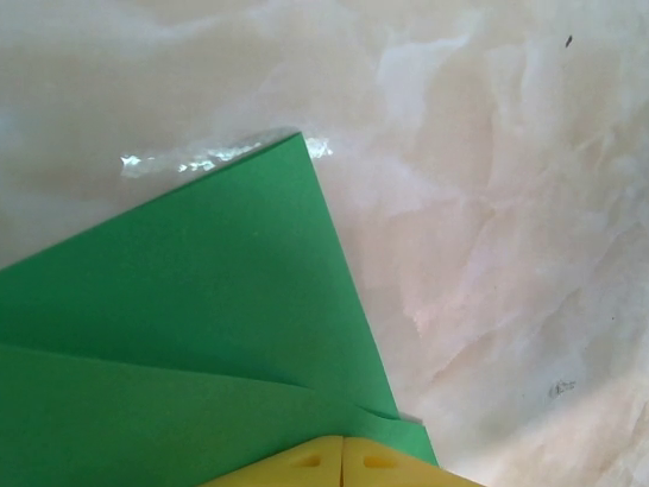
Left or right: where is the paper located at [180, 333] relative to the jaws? left
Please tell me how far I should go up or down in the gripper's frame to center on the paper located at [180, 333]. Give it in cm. 3.6 centimeters up
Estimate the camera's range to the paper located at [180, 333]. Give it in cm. 6.9 centimeters
